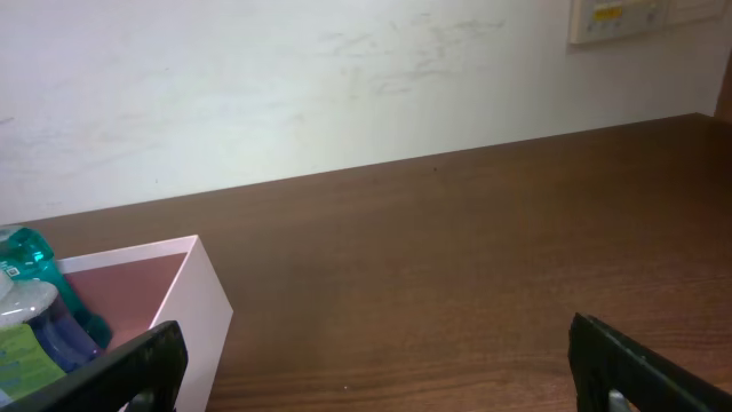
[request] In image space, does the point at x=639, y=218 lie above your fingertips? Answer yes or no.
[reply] Yes.
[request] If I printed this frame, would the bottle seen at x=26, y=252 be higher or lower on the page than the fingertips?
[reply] Higher.
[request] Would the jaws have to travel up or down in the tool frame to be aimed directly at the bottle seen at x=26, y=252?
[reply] Down.
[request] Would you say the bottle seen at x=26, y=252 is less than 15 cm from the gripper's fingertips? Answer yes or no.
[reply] No.
